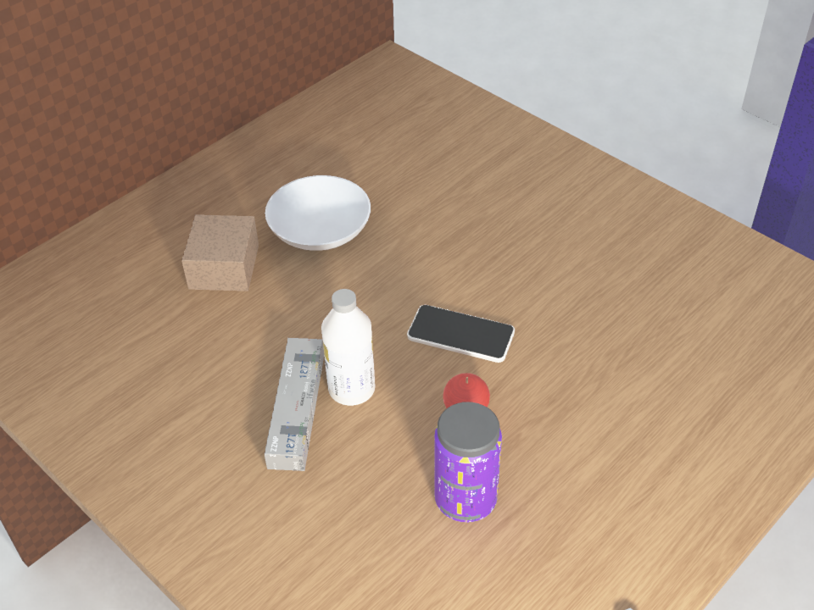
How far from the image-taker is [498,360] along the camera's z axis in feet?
4.856

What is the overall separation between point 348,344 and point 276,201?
1.362ft

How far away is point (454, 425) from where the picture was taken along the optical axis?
1.226 m

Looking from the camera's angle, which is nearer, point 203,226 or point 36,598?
point 203,226

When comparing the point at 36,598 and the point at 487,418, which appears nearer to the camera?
the point at 487,418

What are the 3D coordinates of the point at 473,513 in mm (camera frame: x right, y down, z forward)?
(80, 252, 1291)

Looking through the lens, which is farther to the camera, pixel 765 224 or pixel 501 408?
pixel 765 224

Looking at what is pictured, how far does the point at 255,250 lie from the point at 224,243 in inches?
2.81

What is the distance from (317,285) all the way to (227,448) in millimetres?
312

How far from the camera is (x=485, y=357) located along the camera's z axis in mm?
1484

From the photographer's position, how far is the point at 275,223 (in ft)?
5.444

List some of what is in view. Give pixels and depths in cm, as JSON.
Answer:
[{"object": "bowl", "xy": [318, 212], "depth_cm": 170.2}, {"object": "phone", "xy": [461, 333], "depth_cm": 151.3}]

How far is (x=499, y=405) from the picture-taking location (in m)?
1.433

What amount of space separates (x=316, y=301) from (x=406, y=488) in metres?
0.354

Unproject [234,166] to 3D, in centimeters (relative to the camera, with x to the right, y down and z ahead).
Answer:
(-28.8, -23.2, 179.2)

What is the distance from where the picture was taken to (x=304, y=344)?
1.470m

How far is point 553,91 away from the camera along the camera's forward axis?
3.076 meters

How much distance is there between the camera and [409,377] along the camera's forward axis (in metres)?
1.470
